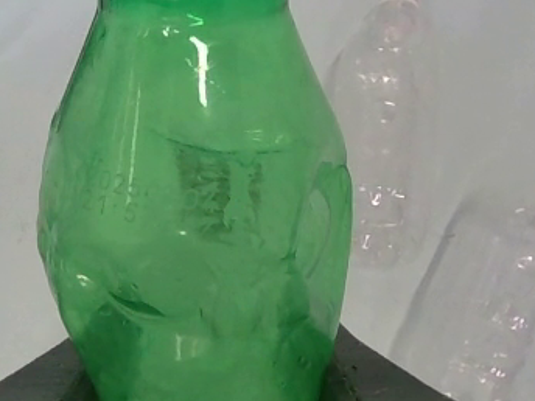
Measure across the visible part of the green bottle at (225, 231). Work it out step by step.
Real span ≈ 4.9 cm
Opposite edges: (39, 231), (349, 231)
Span in the image = 349 - 39 = 310 px
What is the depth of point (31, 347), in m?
0.34
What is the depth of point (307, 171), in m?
0.09
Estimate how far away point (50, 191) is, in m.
0.09
